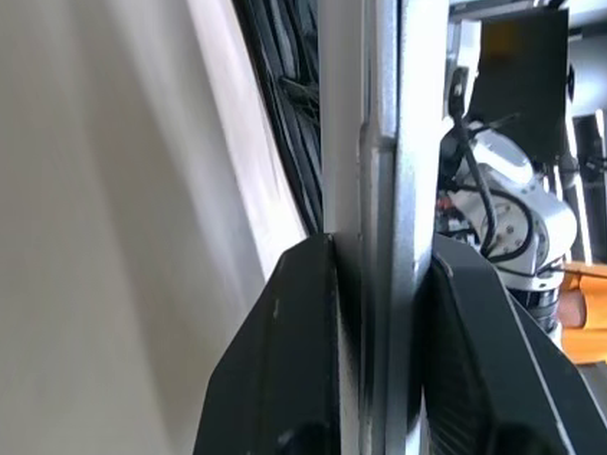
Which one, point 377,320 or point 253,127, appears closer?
point 377,320

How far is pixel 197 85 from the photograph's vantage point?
0.25 metres

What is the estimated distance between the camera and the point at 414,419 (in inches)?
3.31

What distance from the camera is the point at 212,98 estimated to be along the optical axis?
26.7cm

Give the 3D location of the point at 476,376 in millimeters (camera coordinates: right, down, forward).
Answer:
(19, 16, 62)

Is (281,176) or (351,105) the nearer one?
(351,105)

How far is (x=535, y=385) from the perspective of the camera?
0.06 m

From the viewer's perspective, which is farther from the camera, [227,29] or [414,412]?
[227,29]

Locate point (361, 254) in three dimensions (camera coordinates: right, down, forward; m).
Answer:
(0.008, 0.003, 0.073)

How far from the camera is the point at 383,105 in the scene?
6.4 centimetres

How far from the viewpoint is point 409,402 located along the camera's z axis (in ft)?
0.27

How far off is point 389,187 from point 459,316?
18mm

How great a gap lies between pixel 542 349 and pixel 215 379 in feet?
0.13

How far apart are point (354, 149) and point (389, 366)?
3.1cm

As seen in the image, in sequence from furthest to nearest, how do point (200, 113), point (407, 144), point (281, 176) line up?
point (281, 176) > point (200, 113) > point (407, 144)

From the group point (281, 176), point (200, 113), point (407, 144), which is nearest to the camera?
point (407, 144)

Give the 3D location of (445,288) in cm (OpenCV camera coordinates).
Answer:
(1.8, 0.8, 7.4)

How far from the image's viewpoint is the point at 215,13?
0.29m

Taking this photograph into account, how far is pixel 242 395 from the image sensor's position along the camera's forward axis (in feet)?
0.21

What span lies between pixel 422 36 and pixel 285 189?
31.7 cm

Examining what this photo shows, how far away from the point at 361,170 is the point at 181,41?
19.9 centimetres

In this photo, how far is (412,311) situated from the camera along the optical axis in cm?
7.5

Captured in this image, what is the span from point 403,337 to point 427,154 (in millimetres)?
26
